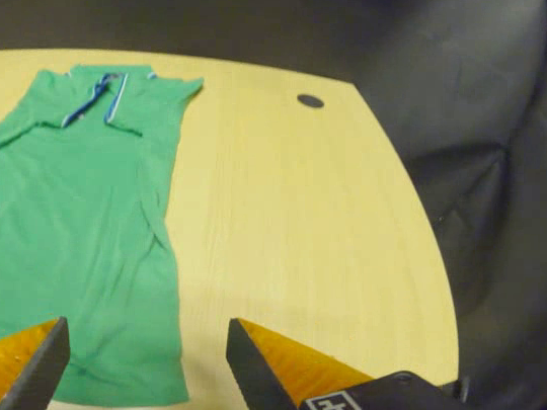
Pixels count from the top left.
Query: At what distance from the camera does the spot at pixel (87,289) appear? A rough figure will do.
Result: 24 centimeters.
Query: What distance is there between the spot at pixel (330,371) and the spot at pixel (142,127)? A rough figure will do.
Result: 41 centimeters.
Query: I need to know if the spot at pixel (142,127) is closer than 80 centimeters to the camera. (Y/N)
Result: Y.
